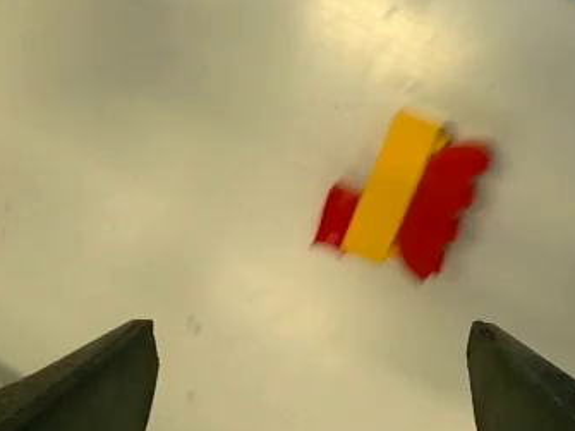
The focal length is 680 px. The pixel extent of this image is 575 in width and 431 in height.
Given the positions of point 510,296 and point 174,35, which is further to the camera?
point 174,35

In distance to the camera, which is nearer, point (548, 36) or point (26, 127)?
point (548, 36)

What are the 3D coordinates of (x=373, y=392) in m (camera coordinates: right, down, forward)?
(0.043, 0.087, 0.327)

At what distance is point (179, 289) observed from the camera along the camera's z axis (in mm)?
345

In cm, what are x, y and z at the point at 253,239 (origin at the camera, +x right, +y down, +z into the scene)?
(-1.6, 1.2, 32.9)

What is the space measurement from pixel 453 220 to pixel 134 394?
0.172 meters

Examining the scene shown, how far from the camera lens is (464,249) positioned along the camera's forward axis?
0.301 metres

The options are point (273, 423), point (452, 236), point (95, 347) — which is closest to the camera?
point (95, 347)

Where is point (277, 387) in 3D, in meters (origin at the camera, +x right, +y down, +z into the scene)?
(-0.005, 0.088, 0.340)

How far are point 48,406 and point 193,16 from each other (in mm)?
249

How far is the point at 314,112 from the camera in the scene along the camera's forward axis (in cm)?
30.9

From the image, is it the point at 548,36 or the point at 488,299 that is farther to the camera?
the point at 488,299

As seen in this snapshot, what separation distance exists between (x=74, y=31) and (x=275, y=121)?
0.353 ft

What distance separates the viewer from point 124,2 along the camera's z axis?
1.063ft

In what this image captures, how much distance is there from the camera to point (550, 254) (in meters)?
0.291

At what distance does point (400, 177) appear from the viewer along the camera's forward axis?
272mm

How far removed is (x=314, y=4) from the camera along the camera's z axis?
0.983 feet

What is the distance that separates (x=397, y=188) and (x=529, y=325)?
3.69 inches

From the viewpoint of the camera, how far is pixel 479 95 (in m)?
0.287

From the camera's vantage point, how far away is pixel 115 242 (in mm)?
350

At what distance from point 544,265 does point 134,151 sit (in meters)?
0.201

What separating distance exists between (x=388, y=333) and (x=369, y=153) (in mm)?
86

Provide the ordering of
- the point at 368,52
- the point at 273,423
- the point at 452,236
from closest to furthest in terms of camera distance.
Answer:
1. the point at 452,236
2. the point at 368,52
3. the point at 273,423
